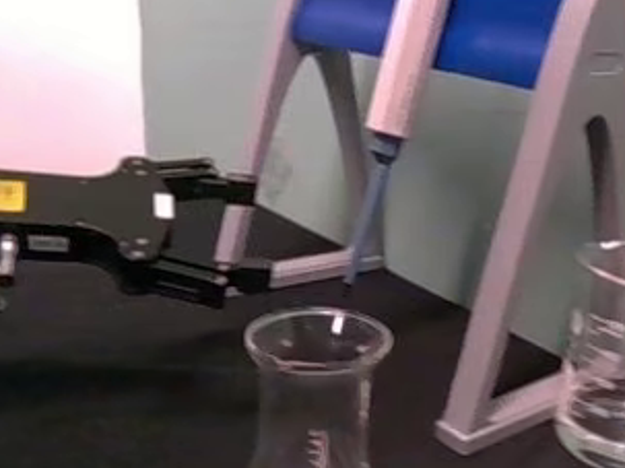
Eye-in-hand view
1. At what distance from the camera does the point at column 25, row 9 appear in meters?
1.088
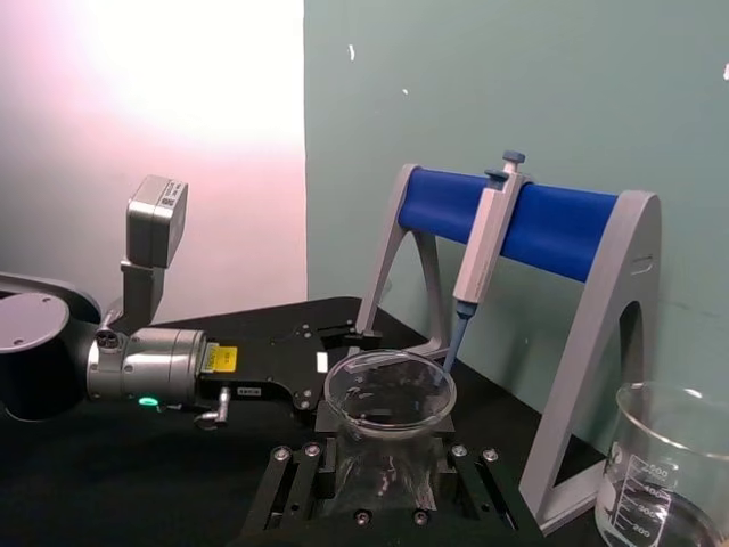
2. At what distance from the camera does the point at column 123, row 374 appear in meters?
0.316
